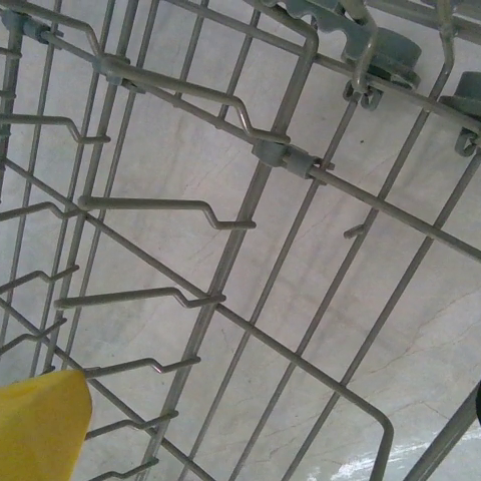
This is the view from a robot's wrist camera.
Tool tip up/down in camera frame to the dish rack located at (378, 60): up
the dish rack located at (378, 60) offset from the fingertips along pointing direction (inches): 5
